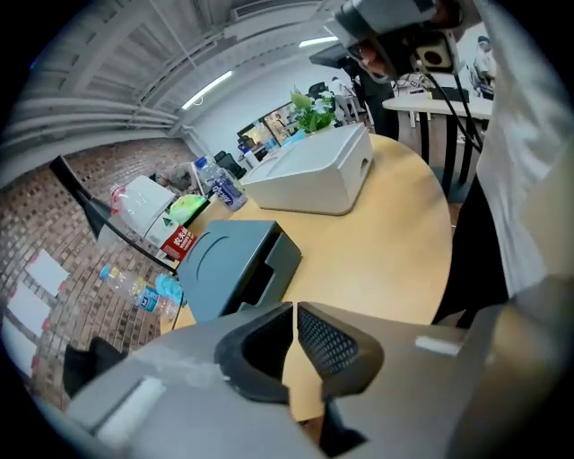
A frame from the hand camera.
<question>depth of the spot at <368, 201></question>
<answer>about 0.186 metres</answer>
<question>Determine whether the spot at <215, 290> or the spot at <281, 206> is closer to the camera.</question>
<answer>the spot at <215, 290></answer>
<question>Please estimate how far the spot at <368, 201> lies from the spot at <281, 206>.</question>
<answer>about 0.168 metres</answer>
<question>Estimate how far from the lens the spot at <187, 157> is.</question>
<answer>about 2.371 metres</answer>
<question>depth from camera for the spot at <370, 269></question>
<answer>about 0.129 metres</answer>
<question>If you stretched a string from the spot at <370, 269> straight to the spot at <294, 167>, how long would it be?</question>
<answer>about 0.178 metres</answer>
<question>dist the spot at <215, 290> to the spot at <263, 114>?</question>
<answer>about 3.871 metres</answer>
